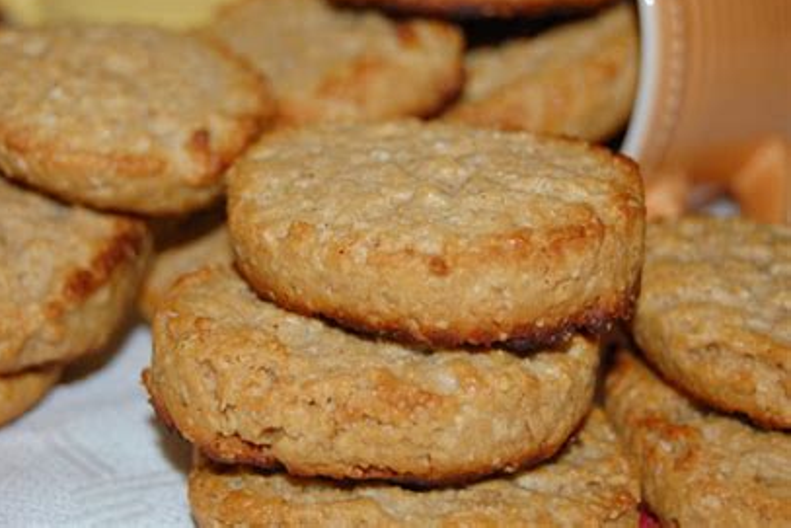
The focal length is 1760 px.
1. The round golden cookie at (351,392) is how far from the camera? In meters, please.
Around 0.251 metres.
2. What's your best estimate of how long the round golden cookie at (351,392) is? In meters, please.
Around 0.062 metres.
